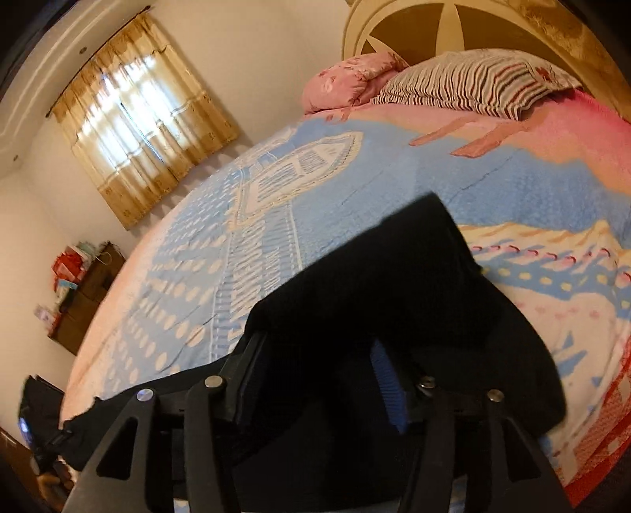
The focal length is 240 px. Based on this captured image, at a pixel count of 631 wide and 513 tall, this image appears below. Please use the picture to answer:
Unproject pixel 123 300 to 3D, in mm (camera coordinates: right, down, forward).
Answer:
(-633, 88, 598)

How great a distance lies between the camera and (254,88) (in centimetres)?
162.3

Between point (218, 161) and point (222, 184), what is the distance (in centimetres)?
140.4

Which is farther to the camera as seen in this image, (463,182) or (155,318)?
(155,318)

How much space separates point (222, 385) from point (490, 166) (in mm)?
259

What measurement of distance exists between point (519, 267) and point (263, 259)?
0.265 m

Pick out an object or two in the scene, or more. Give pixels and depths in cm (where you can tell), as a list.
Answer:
- headboard [414, 28]
- pink pillow [347, 82]: 73.9 cm
- striped pillow [465, 79]
- pants [394, 284]

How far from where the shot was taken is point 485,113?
0.928 ft

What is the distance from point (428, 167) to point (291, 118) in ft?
6.922

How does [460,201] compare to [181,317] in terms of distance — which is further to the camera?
[181,317]

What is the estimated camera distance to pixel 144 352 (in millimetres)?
314

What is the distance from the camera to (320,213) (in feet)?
0.980

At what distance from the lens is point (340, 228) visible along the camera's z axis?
24.9cm

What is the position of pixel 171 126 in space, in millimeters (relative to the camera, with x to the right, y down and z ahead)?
(-1300, -1297, 1568)

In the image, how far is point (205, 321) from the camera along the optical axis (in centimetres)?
27.4

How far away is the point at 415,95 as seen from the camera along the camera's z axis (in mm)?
484

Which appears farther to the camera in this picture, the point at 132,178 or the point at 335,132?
the point at 132,178

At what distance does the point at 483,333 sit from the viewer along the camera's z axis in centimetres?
9.4
